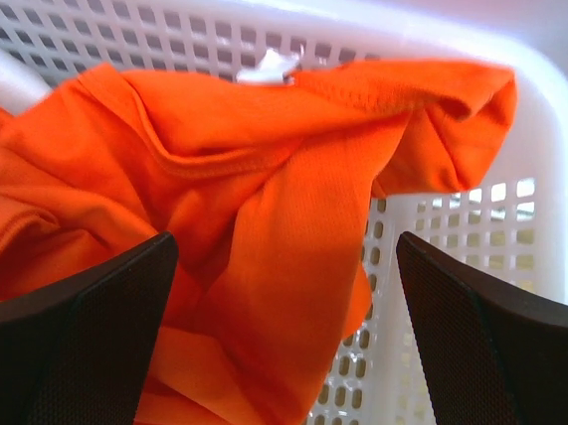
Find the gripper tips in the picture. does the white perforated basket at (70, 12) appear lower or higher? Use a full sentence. In the picture, the white perforated basket at (70, 12) appears higher than the gripper tips.
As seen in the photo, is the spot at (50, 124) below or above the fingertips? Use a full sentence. The spot at (50, 124) appears above the fingertips in the photo.
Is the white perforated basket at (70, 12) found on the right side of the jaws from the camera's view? No.
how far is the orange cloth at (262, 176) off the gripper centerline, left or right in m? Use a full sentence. Measured left/right from the fingertips, the orange cloth sits 0.009 meters to the left.
